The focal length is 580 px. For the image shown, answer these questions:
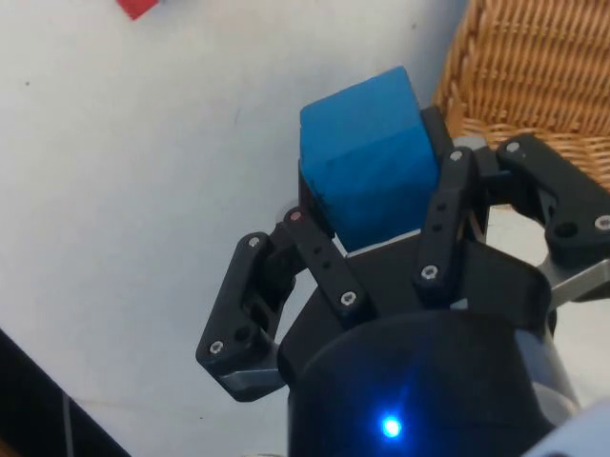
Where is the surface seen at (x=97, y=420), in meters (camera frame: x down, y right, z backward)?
(0.207, -0.238, -0.664)

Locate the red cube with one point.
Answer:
(142,9)

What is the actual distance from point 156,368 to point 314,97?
0.345 metres

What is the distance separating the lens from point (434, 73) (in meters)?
0.368

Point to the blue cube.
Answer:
[372, 167]

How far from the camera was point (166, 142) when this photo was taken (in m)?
0.411

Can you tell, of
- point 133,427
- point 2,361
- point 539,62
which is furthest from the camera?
point 133,427

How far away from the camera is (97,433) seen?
0.687 metres

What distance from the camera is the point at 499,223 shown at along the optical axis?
446 millimetres

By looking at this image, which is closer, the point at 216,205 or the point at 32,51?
the point at 32,51

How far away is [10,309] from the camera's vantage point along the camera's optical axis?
54.0 centimetres

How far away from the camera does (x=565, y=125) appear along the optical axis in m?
0.370

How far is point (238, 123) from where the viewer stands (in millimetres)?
398

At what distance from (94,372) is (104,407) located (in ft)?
0.216

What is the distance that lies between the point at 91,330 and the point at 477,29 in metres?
0.438

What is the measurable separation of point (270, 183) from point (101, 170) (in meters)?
0.124

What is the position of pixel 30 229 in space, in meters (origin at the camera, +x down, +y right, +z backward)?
(-0.007, -0.224, -0.473)

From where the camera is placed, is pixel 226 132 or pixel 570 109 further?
pixel 226 132

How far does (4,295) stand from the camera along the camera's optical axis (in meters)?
0.527
